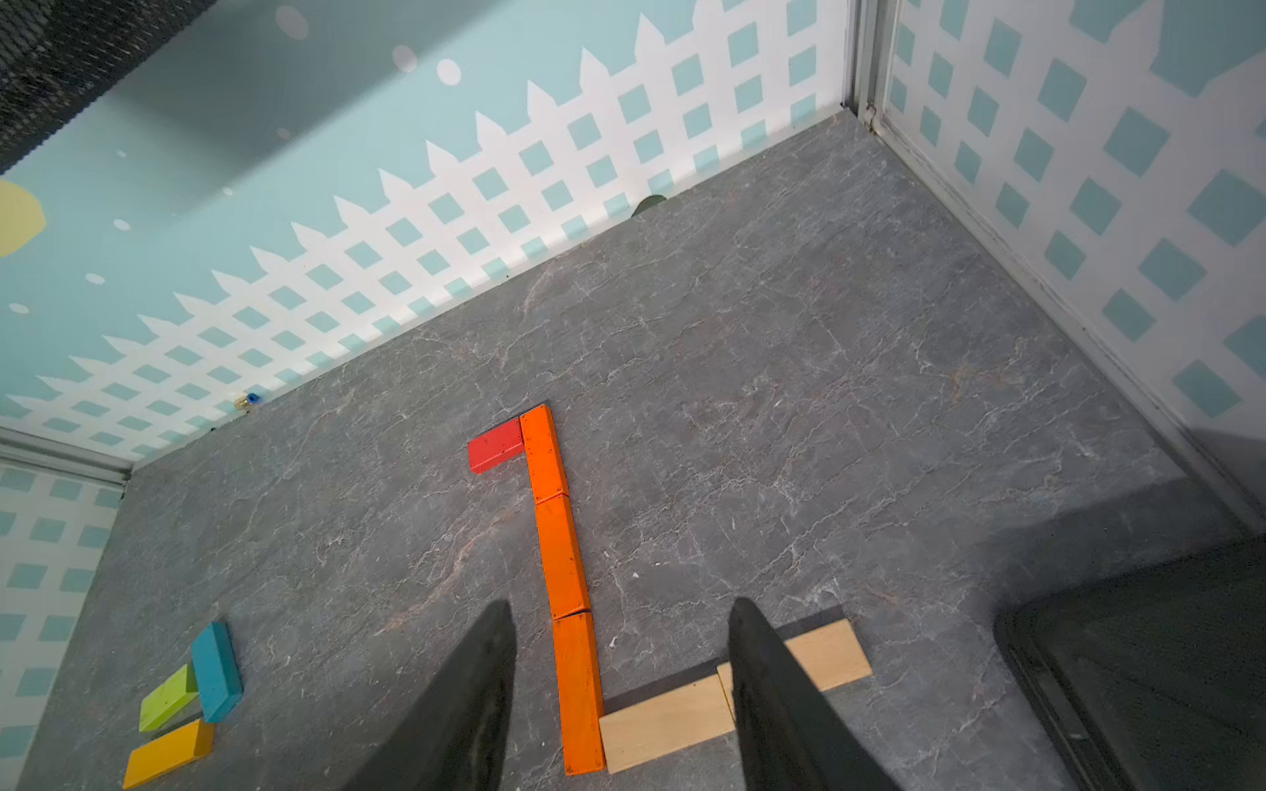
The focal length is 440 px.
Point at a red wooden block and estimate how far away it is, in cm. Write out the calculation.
Location: (494, 446)
Endpoints: (469, 460), (522, 433)
Span in pixels = sqrt((522 - 469)^2 + (460 - 433)^2) = 59 px
Actual span ≈ 6.1 cm
Depth = focal length * actual span / span in pixels = 440 * 6.1 / 59 = 45.5 cm
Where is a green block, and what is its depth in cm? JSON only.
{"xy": [173, 696], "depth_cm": 45.4}
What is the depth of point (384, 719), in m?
0.38
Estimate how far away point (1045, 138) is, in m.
0.33
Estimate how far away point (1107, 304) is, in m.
0.32
